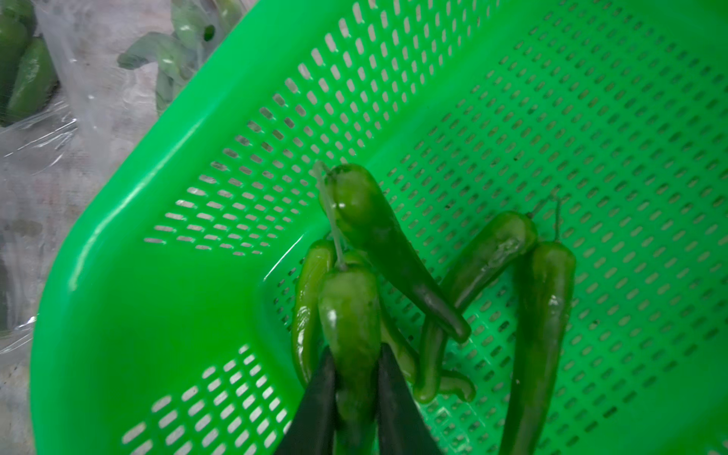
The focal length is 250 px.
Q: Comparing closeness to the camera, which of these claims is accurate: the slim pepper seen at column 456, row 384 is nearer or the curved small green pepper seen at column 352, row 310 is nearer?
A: the curved small green pepper is nearer
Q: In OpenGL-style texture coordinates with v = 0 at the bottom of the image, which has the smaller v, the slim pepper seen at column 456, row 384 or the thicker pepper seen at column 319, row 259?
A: the slim pepper
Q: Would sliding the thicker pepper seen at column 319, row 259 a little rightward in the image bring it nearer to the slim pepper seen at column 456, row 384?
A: yes
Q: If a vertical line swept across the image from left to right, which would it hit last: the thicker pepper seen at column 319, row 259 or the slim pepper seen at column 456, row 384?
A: the slim pepper
